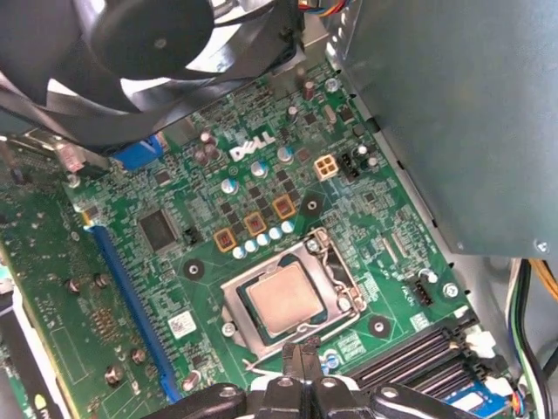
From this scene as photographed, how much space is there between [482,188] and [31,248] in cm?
18.4

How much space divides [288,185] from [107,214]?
4.13 inches

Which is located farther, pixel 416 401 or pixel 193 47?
pixel 193 47

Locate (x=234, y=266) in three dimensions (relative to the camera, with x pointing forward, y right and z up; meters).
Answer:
(0.193, -0.024, -0.029)

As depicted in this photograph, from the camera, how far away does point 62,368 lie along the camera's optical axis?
0.12m

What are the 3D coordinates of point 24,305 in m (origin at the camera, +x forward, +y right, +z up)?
(0.123, -0.091, -0.033)

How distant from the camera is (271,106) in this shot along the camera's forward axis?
200mm

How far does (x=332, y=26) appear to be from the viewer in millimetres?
196

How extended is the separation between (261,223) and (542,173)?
0.401 feet

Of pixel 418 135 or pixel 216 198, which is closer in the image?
pixel 418 135

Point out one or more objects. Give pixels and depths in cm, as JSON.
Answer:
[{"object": "black fan", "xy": [149, 52], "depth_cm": 10.4}, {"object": "green motherboard", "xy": [366, 253], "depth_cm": 19.1}, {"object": "cpu", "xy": [281, 299], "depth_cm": 18.5}, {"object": "small white sticker", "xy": [180, 326], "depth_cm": 19.1}]

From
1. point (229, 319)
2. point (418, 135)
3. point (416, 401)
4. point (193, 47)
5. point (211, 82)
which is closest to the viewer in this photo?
point (416, 401)

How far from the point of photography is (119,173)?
199 mm

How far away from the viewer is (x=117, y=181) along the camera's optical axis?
0.20 metres

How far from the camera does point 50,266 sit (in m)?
0.14

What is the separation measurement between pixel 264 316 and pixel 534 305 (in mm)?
155

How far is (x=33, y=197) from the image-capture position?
154 millimetres

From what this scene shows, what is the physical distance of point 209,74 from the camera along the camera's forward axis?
141 mm
